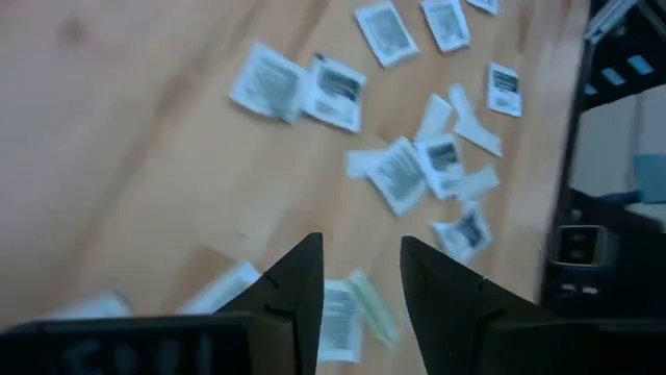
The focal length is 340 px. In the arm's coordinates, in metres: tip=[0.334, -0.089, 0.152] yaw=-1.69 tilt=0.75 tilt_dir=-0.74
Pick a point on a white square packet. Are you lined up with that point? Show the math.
White square packet: at (389, 40)
Spot straight below the gripper: (254, 261)
Gap right in the image ≈ 0.111 m
Gap up in the image ≈ 0.204 m
Image right, in the arm's axes = (cos(yaw), sin(yaw)) = (cos(-1.69), sin(-1.69)) = (-0.119, -0.993)
Image up, in the arm's axes = (-sin(yaw), cos(yaw)) = (0.993, -0.119)
Move = gap right × image right + gap up × image up = 0.111 × (-0.119, -0.993) + 0.204 × (0.993, -0.119) = (0.189, -0.134) m
New position = tip + move = (0.334, -0.089) + (0.189, -0.134) = (0.523, -0.223) m
Length of the move = √(0.189² + (-0.134)²) = 0.232 m
Lined up (within 0.02 m)? 0.232 ≥ 0.02, so no
